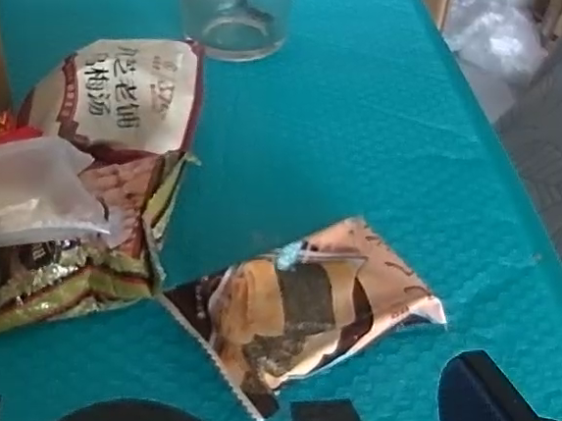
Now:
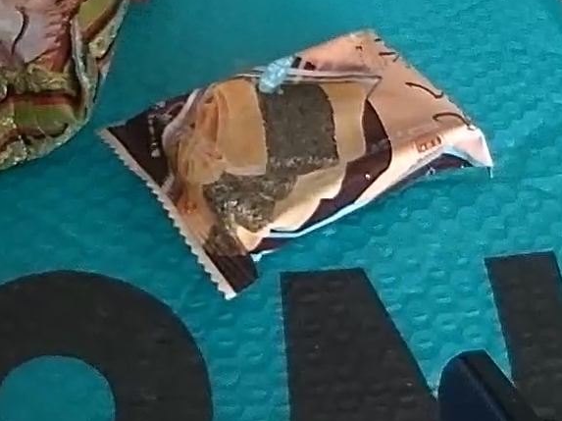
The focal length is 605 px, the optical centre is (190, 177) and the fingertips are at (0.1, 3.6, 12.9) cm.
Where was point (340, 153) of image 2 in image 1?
[337, 320]
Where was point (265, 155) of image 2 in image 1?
[283, 321]
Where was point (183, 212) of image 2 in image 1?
[225, 361]
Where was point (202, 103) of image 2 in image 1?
[235, 278]
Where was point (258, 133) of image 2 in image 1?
[277, 304]
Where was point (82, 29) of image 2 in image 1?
[149, 221]
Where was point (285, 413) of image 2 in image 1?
out of view
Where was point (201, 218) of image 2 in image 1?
[238, 366]
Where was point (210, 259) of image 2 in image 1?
[246, 396]
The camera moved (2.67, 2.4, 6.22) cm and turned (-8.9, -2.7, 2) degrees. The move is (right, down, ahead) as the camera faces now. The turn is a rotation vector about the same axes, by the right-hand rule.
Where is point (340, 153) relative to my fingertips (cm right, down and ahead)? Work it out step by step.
Match in image 1: (337, 320)
Lens distortion: too large to triangulate
Depth by eye ≈ 16.1 cm
Right of the camera = (x - centre x) * depth / focal length = (340 - 190) * 16.1 / 605 = 4.0 cm
Down from the camera = (y - centre y) * depth / focal length = (153 - 177) * 16.1 / 605 = -0.6 cm
Offset = (right, down, depth) - fingertips = (4.0, -0.6, 16.1) - (0.1, 3.6, 12.9) = (3.9, -4.2, 3.2) cm
Between the fingers? no
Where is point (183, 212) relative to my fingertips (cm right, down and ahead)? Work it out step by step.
Match in image 1: (225, 361)
Lens distortion: small
Corrected for the turn = (225, 361) rotated by (8.9, 2.7, -2) degrees = (257, 261)
Parallax in x = 257 - 183 = 74 px
Pixels from centre = 257 - 190 = 67 px
Depth = (focal length * move right - pixels from centre * move ahead) / parallax = (605 * 2.67 - 67 * 6.22) / 74 = (1615.35 - 416.74) / 74 = 1198.61 / 74 = 16.2 cm
Right of the camera = (x - centre x) * depth / focal length = (183 - 190) * 16.2 / 605 = -0.2 cm
Down from the camera = (y - centre y) * depth / focal length = (212 - 177) * 16.2 / 605 = 0.9 cm
Offset = (right, down, depth) - fingertips = (-0.2, 0.9, 16.2) - (0.1, 3.6, 12.9) = (-0.3, -2.7, 3.3) cm
Between the fingers? no
